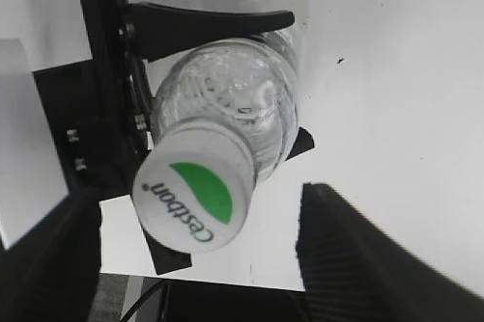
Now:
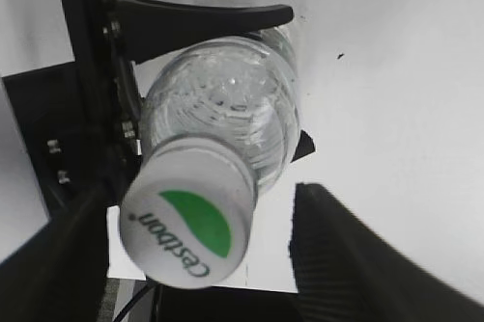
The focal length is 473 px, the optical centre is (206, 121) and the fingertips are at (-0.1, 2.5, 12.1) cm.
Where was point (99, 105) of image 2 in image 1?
[114, 99]
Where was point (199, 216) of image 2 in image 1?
[205, 186]
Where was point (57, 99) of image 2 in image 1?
[76, 92]
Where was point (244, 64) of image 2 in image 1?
[248, 59]
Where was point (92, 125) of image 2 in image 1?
[107, 117]
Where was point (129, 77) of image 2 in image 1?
[142, 75]
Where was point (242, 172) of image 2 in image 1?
[242, 149]
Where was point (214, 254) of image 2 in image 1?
[218, 220]
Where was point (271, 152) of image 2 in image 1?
[272, 148]
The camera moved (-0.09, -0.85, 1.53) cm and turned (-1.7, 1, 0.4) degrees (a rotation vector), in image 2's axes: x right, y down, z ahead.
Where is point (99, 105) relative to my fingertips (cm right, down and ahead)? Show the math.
Same point in image 1: (114, 99)
Lens distortion: small
With the camera's turn undone = (114, 99) rotated by (1.7, -1, -0.4) degrees = (105, 85)
Parallax in y = 85 - 105 = -20 px
Pixels from centre = 85 - 121 = -36 px
Depth = (focal length × move down - pixels from centre × move ahead) / parallax = (473 × (-0.85) - (-36) × 1.53) / (-20) = (-402.05 - (-55.08)) / (-20) = -346.97 / (-20) = 17.3 cm
Right of the camera = (x - centre x) × depth / focal length = (99 - 206) × 17.3 / 473 = -3.9 cm
Down from the camera = (y - centre y) × depth / focal length = (105 - 121) × 17.3 / 473 = -0.6 cm
Offset = (right, down, depth) - fingertips = (-3.9, -0.6, 17.3) - (-0.1, 2.5, 12.1) = (-3.8, -3.1, 5.2) cm
Would the fingertips close on that exact spot? no
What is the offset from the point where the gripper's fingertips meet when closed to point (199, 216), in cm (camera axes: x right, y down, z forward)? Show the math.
Same point in image 1: (205, 186)
Lens distortion: small
With the camera's turn undone = (205, 186) rotated by (1.7, -1, -0.4) degrees = (197, 172)
Parallax in y = 172 - 216 = -44 px
Pixels from centre = 172 - 121 = 51 px
Depth = (focal length × move down - pixels from centre × move ahead) / parallax = (473 × (-0.85) - 51 × 1.53) / (-44) = (-402.05 - 78.03) / (-44) = -480.08 / (-44) = 10.9 cm
Right of the camera = (x - centre x) × depth / focal length = (199 - 206) × 10.9 / 473 = -0.2 cm
Down from the camera = (y - centre y) × depth / focal length = (216 - 121) × 10.9 / 473 = 2.2 cm
Offset = (right, down, depth) - fingertips = (-0.2, 2.2, 10.9) - (-0.1, 2.5, 12.1) = (-0.1, -0.3, -1.2) cm
Would the fingertips close on that exact spot? yes
